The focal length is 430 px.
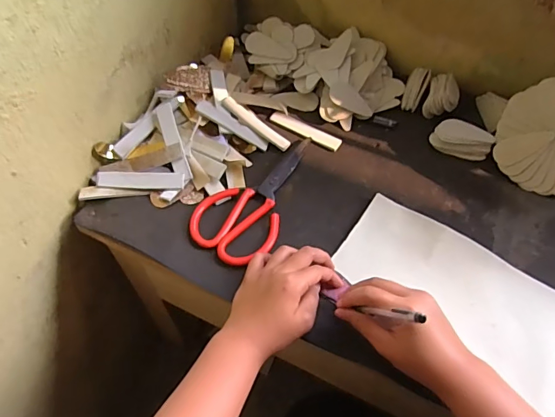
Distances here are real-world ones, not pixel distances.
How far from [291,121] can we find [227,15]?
9.23 inches

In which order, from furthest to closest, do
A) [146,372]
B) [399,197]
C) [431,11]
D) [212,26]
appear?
[146,372]
[212,26]
[431,11]
[399,197]

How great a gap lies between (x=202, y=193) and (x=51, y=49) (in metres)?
0.219

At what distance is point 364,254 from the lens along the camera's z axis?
0.490 m

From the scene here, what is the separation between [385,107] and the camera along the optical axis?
627mm

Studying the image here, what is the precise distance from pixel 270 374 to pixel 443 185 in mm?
509

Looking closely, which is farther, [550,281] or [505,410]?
[550,281]

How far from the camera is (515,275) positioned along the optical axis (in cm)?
46.5

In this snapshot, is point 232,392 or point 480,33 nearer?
point 232,392

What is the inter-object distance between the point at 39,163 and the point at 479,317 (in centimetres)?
49.3

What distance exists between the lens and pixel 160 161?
532mm

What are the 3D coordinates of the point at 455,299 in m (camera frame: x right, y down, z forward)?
(0.191, 0.097, 0.458)

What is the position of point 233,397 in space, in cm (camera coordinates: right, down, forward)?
(-3.9, 16.6, 37.5)

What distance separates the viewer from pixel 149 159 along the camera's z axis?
1.750 ft

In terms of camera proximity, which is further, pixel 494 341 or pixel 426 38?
pixel 426 38

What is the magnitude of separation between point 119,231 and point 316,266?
0.227m

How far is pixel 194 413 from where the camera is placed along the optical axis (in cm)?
35.0

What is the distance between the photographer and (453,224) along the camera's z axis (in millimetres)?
515

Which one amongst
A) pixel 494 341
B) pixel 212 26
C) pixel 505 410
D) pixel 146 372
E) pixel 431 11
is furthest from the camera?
pixel 146 372

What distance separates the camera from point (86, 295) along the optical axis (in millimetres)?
623

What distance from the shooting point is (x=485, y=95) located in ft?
2.066

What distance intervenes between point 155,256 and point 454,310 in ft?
1.079

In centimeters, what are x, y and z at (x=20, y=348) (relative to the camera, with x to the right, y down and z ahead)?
(-31.8, 17.3, 53.0)
